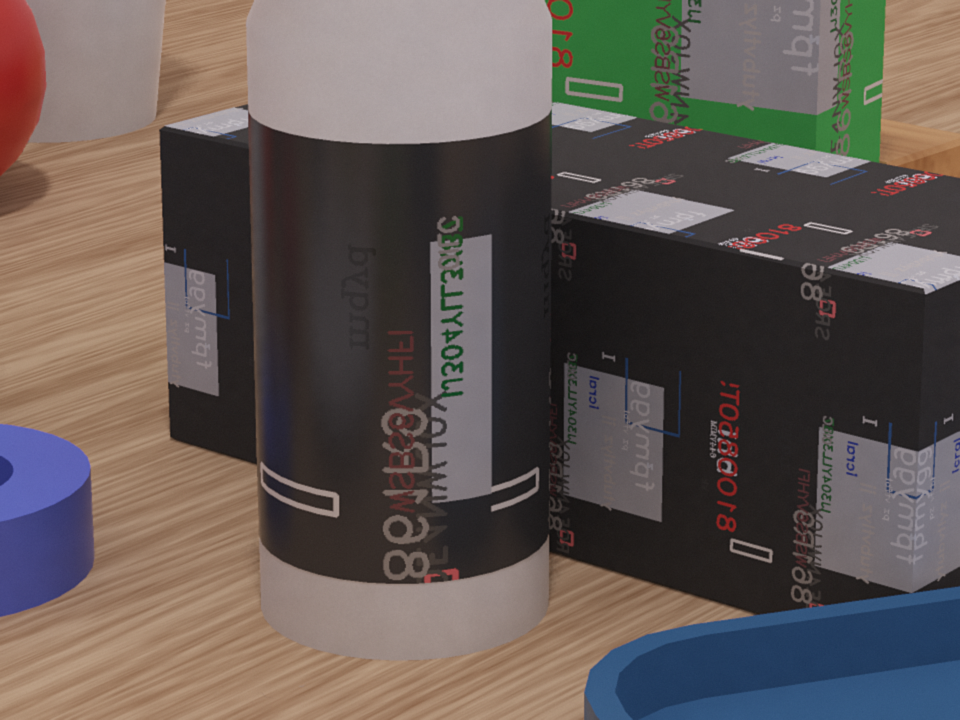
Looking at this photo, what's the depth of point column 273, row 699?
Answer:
about 54.6 centimeters
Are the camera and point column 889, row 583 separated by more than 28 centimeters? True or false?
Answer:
true
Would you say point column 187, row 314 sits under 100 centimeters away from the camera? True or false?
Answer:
true
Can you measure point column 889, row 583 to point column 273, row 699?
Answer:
about 11.3 centimeters
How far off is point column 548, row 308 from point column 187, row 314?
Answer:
about 12.3 centimeters
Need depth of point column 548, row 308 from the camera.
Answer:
about 56.4 centimeters
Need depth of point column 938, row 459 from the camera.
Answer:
about 55.5 centimeters
